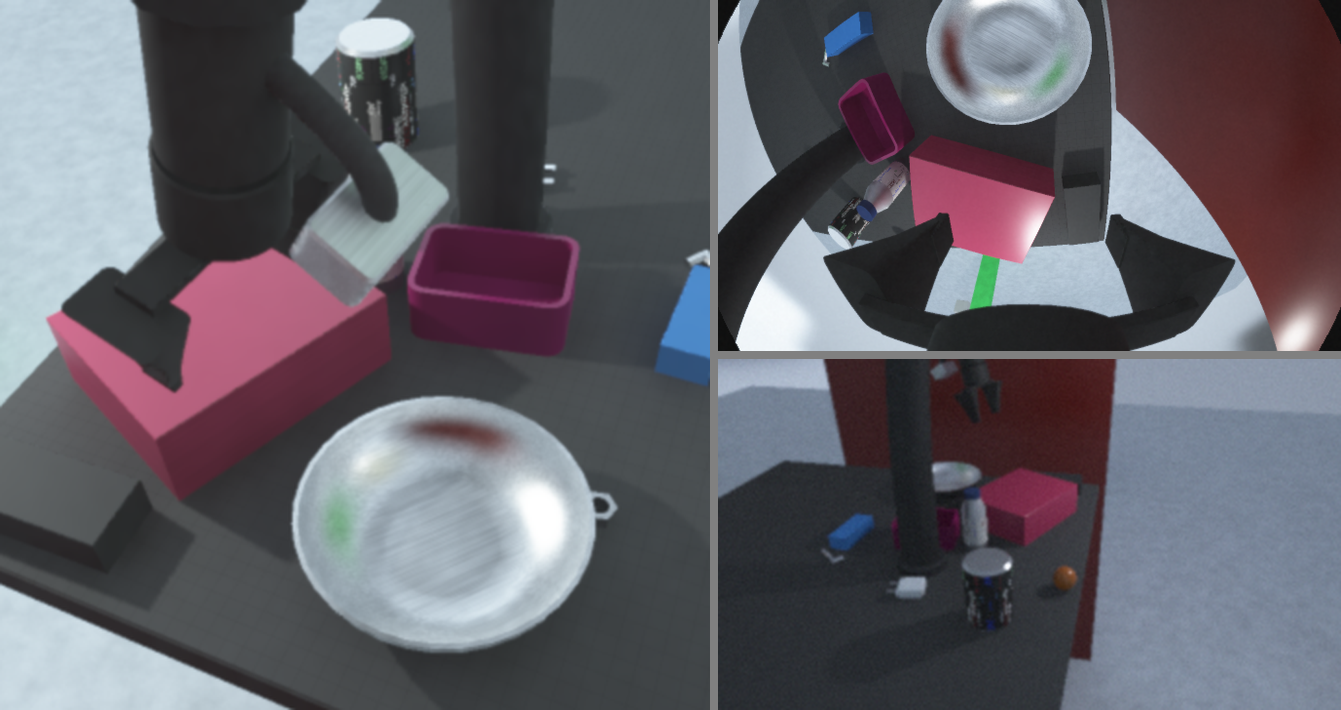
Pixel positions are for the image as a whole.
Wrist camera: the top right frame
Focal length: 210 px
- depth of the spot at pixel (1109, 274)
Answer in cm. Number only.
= 205.8
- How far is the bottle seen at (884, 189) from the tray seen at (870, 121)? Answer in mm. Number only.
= 127
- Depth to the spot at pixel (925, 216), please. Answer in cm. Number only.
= 29.4
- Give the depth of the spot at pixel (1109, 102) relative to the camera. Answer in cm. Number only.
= 25.0
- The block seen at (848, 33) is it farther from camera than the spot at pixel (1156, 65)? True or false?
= false
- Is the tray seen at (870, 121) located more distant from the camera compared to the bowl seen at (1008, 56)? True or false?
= true
